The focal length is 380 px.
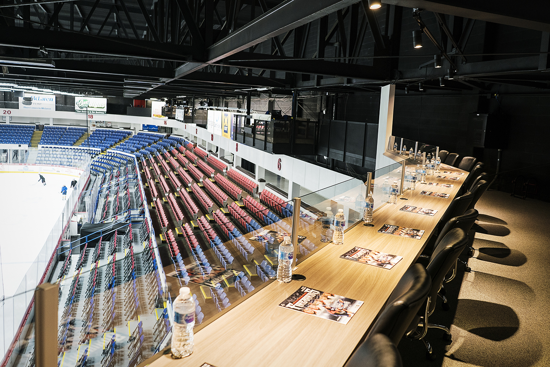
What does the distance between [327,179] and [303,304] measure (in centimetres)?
988

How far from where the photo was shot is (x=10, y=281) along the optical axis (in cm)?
1054

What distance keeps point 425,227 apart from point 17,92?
1422 inches

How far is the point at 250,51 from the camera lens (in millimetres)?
6887

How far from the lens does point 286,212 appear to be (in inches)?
115

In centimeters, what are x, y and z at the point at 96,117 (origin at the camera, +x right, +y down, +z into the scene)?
(-1798, -663, 3825)

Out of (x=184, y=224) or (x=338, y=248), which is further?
(x=184, y=224)

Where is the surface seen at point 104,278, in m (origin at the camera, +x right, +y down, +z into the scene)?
(-2.73, 1.51, 6.06)

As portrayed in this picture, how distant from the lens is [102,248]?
1245 centimetres

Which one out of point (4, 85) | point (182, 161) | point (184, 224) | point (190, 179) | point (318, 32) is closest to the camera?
point (318, 32)

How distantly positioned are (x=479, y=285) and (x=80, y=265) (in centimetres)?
992

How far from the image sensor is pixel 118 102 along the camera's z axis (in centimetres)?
3978

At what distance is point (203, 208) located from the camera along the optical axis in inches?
629

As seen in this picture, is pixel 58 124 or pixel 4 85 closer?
pixel 4 85

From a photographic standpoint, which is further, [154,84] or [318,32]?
[154,84]

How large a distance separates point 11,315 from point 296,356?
14.4 ft

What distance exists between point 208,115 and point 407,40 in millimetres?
11813

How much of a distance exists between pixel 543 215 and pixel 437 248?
19.5 feet

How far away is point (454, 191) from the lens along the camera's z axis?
19.4ft

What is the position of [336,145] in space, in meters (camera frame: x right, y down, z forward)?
(2.11, -1.31, 13.11)

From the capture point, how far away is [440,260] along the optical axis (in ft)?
8.05

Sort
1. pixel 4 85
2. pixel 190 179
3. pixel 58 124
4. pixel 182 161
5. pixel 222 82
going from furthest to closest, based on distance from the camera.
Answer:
pixel 58 124 → pixel 182 161 → pixel 190 179 → pixel 4 85 → pixel 222 82

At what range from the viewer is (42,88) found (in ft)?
59.7
